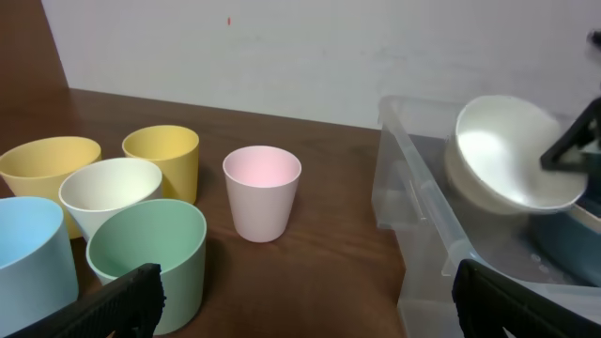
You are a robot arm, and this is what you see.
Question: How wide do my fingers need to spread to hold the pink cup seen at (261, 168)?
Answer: 6.7cm

